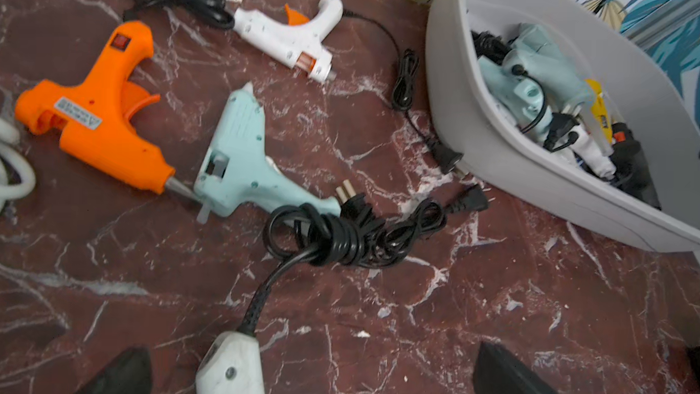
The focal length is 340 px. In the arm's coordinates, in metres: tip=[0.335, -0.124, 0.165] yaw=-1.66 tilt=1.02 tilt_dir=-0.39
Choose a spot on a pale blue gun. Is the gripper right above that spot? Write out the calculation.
Pale blue gun: pixel (246, 157)
Where the gripper would land: (221, 359)
Error right in the image ≈ 0.008 m
Error up in the image ≈ 0.127 m
Image right, in the arm's axes = (cos(yaw), sin(yaw)) = (cos(-1.66), sin(-1.66)) = (-0.089, -0.996)
Image up, in the arm's axes = (-sin(yaw), cos(yaw)) = (0.996, -0.089)
Move = error right × image right + error up × image up = 0.008 × (-0.089, -0.996) + 0.127 × (0.996, -0.089) = (0.126, -0.019) m
Target = tip + move = (0.335, -0.124) + (0.126, -0.019) = (0.461, -0.143) m
Length of the move = √(0.126² + (-0.019)²) = 0.127 m
Lined up (within 0.02 m)? 0.127 ≥ 0.02, so no
